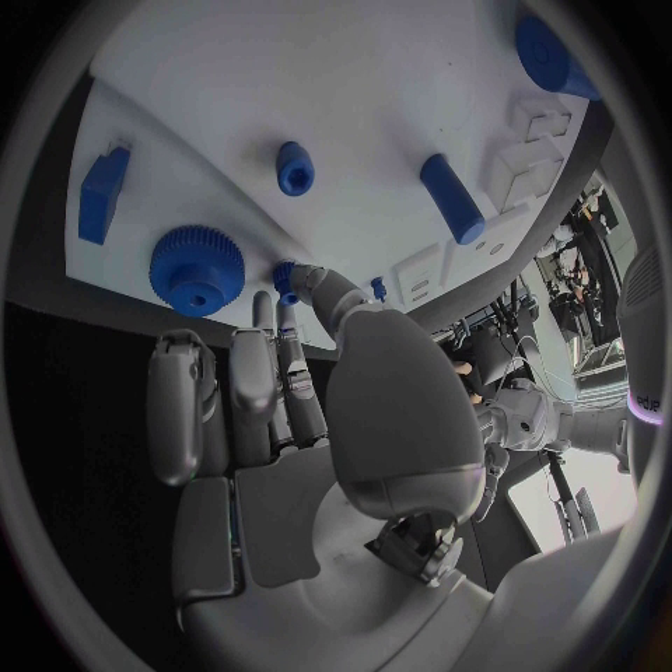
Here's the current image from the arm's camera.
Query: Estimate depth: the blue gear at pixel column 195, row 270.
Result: 8.3 cm
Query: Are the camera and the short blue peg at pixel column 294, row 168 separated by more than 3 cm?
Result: yes
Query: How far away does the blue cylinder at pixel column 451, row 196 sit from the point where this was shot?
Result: 6.7 cm
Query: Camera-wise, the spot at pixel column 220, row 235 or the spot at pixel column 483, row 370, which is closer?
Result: the spot at pixel column 220, row 235
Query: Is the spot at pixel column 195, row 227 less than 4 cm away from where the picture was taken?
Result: no
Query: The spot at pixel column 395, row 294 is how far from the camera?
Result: 23.5 cm
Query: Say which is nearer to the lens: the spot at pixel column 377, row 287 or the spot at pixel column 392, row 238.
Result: the spot at pixel column 392, row 238
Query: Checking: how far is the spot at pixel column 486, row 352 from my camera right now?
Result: 122.9 cm
